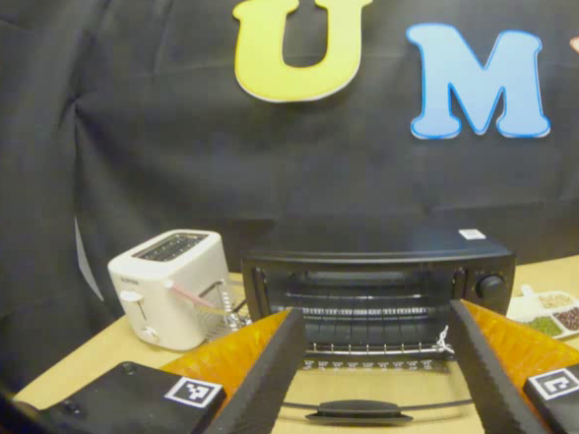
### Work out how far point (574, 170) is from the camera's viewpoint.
0.541 meters

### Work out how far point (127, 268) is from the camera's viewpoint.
0.433 meters

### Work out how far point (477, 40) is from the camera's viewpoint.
0.543 meters

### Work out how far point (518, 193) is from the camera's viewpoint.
0.595 meters

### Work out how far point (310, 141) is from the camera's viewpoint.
0.678 meters

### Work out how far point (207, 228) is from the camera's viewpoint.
0.778 meters

